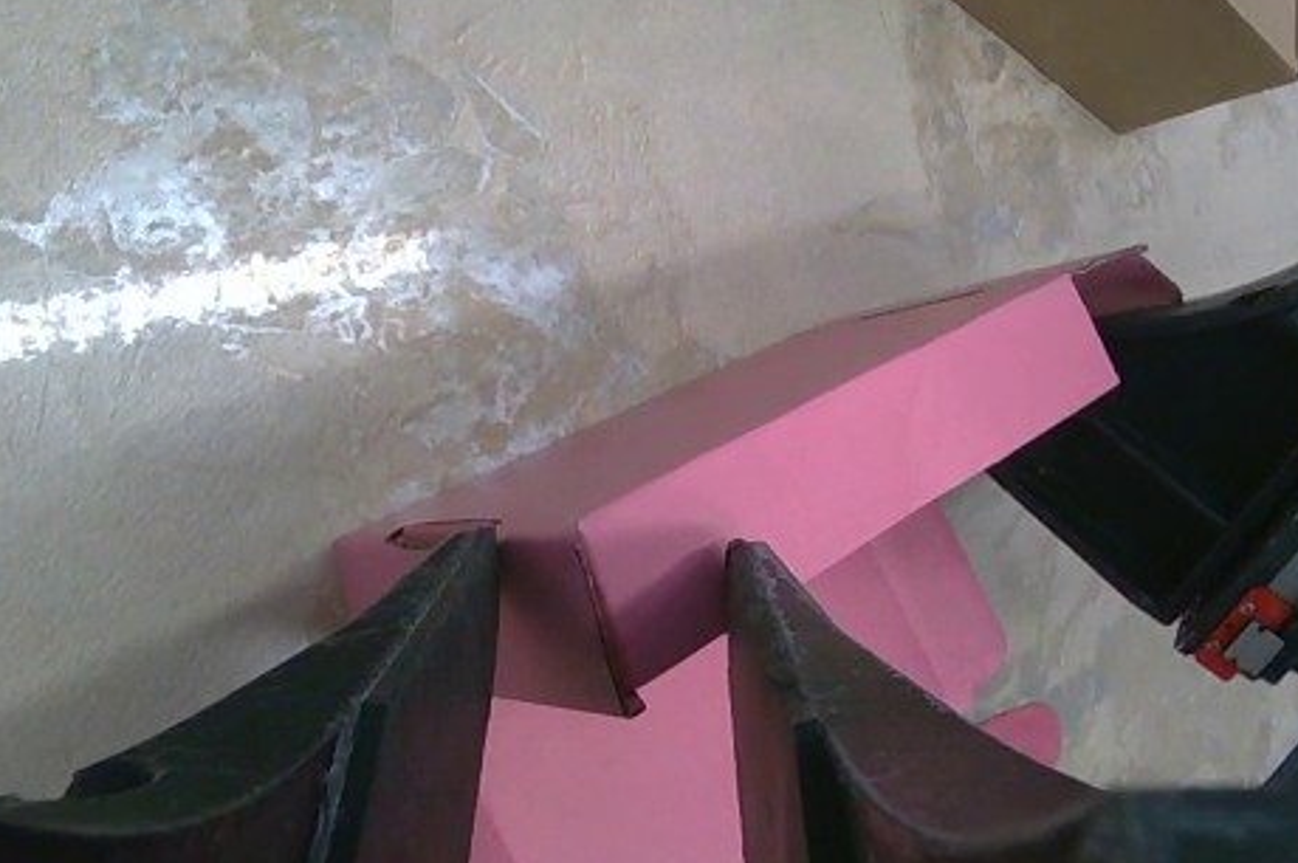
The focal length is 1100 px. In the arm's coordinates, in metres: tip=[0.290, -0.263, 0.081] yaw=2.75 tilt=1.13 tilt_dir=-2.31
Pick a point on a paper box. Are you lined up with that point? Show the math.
Paper box: at (811, 444)
Spot straight below the gripper: (609, 562)
Gap right in the picture ≈ 0.030 m
Gap up in the picture ≈ 0.017 m
Picture right, in the arm's axes = (cos(yaw), sin(yaw)) = (cos(2.75), sin(2.75)) = (-0.924, 0.382)
Picture up, in the arm's axes = (-sin(yaw), cos(yaw)) = (-0.382, -0.924)
Move = gap right × picture right + gap up × picture up = 0.030 × (-0.924, 0.382) + 0.017 × (-0.382, -0.924) = (-0.034, -0.004) m
Target = tip + move = (0.290, -0.263) + (-0.034, -0.004) = (0.256, -0.267) m
Length of the move = √((-0.034)² + (-0.004)²) = 0.034 m
Lined up (within 0.02 m)? 0.034 ≥ 0.02, so no
